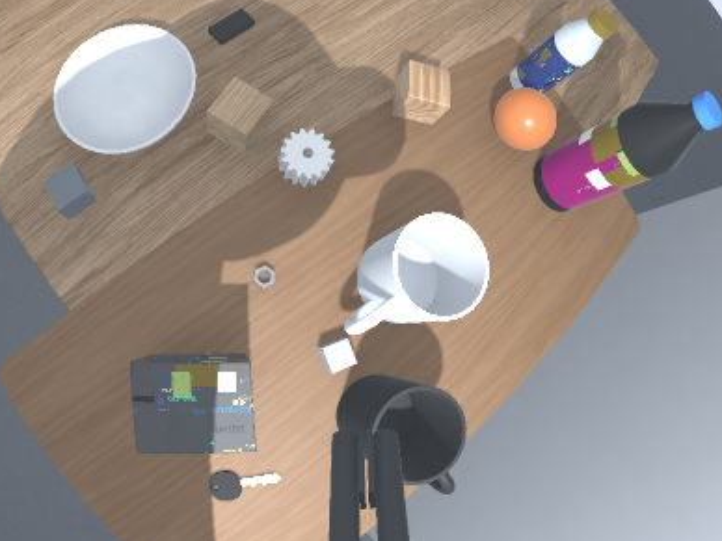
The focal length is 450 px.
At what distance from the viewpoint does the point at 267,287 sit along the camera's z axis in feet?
1.164

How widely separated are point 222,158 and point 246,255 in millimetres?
86

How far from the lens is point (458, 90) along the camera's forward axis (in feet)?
1.447

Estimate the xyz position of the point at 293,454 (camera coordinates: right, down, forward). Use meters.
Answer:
(-0.056, 0.152, 0.343)

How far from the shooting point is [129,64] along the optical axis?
33.5 centimetres

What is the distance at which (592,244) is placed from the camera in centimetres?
47.0

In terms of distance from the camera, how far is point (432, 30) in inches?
17.53

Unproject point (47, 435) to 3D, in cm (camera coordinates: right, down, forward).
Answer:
(-25.3, 13.9, 28.3)

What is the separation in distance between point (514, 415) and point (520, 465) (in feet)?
0.419

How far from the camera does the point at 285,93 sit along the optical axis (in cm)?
38.3

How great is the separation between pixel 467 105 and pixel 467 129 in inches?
1.18

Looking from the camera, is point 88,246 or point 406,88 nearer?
point 88,246

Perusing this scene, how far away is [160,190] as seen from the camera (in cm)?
33.9

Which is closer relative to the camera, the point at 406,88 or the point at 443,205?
the point at 406,88

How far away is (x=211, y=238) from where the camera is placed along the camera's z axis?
1.137ft

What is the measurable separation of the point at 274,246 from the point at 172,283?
3.53 inches
